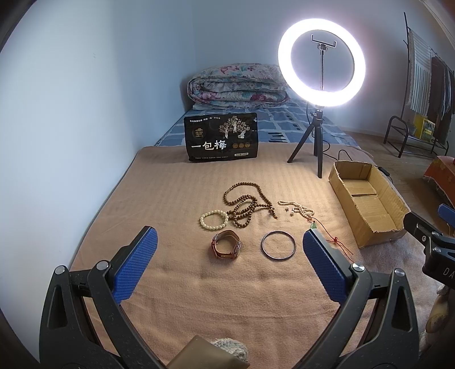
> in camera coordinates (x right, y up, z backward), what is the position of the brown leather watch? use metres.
-0.003, -0.132, -0.335
